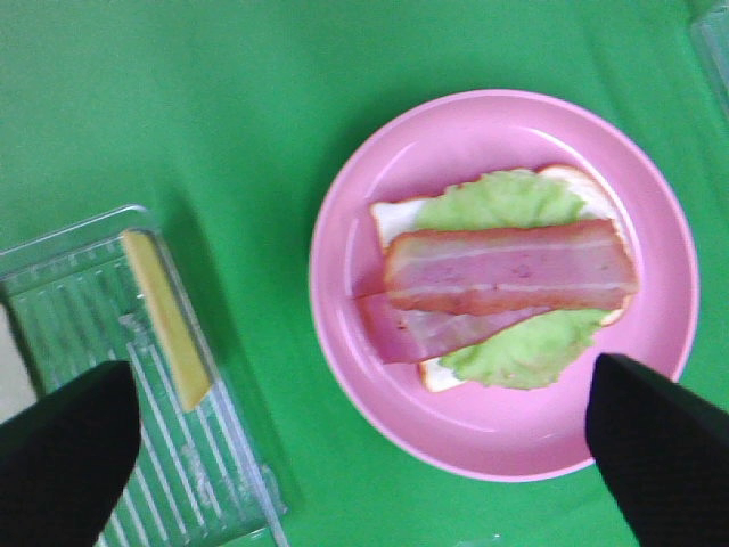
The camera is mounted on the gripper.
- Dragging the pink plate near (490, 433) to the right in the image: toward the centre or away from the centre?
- Away from the centre.
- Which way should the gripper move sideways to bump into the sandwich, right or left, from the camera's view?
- Right.
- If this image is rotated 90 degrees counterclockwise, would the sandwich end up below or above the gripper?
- Above.
